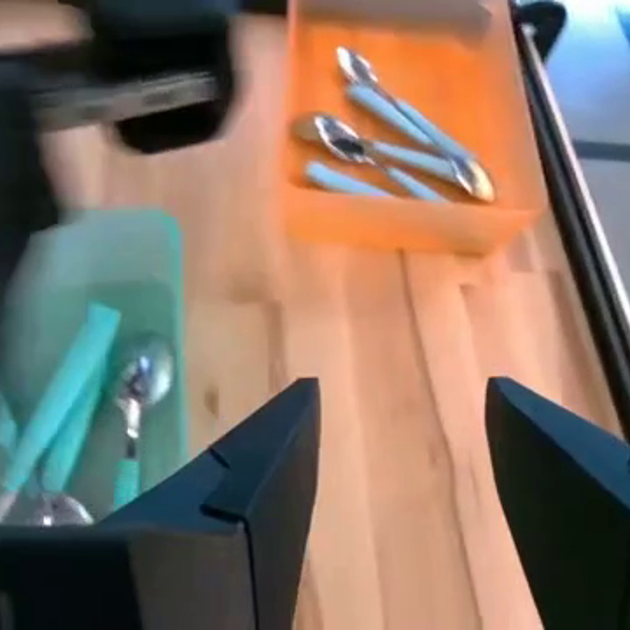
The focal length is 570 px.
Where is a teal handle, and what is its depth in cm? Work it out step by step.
Position in the image: (83, 359)
Opposite edges: (12, 493), (111, 308)
Size in the image = sqrt((111 - 12)^2 + (493 - 308)^2) = 210 px
Actual size ≈ 11.2 cm
Distance = focal length * actual size / size in the image = 570 * 11.2 / 210 = 30.4 cm
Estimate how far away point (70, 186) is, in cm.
40.9
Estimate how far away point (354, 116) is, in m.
0.49
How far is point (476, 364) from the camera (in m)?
0.40
